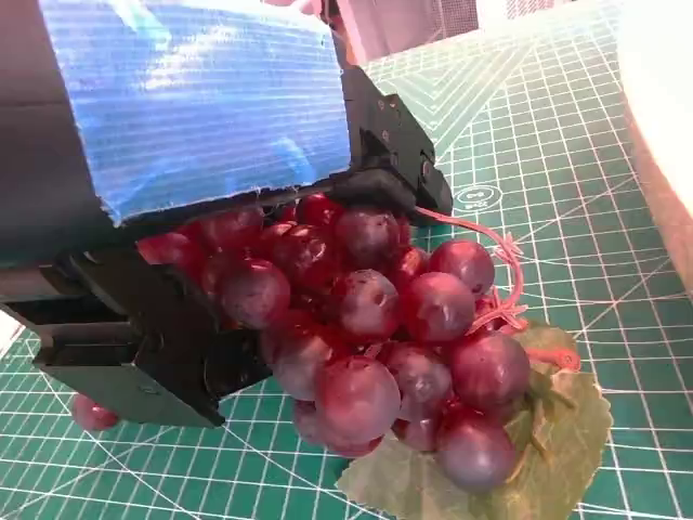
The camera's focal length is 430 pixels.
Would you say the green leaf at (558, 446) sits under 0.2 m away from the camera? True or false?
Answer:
True
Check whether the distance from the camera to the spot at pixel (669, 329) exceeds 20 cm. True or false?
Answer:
False
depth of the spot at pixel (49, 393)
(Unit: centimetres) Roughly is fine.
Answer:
Approximately 18 cm.
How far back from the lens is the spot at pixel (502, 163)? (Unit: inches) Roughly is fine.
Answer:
Its depth is about 8 in.
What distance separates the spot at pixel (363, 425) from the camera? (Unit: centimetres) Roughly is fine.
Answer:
Around 8 cm.
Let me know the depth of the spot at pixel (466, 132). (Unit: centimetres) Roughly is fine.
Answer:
Maybe 22 cm.
